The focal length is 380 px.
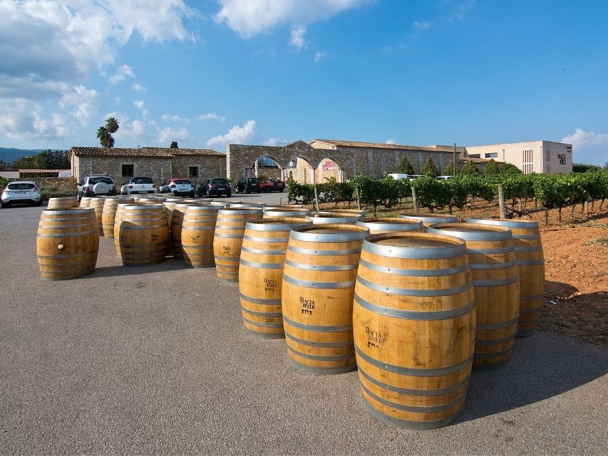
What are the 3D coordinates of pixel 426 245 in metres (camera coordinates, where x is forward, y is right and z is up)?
(2.84, 0.91, -0.13)

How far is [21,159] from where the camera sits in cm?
6668

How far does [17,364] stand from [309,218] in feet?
10.4

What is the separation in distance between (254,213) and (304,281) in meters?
2.81

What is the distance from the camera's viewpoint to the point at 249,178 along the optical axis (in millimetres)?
34828

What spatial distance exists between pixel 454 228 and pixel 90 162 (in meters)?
35.2

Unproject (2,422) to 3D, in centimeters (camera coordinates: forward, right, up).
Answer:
(260, -201, -130)

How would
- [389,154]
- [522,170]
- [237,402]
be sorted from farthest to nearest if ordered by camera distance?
[522,170]
[389,154]
[237,402]

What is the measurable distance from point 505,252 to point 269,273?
209 cm

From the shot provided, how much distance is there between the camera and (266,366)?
3.35 meters

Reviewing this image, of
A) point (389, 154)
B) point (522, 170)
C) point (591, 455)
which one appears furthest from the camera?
point (522, 170)

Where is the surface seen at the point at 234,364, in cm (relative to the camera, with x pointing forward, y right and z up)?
(338, -61, -120)

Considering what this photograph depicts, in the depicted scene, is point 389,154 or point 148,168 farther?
point 389,154

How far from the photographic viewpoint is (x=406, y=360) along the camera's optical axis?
7.94 ft

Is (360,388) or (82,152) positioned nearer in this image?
(360,388)

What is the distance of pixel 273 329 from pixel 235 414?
1.24 m

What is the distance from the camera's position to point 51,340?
392 centimetres

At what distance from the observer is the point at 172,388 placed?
3.01 metres

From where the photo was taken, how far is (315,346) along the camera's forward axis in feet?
10.2

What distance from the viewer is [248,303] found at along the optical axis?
390cm

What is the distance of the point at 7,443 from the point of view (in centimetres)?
240

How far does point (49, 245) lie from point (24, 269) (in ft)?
4.92

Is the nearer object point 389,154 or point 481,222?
point 481,222
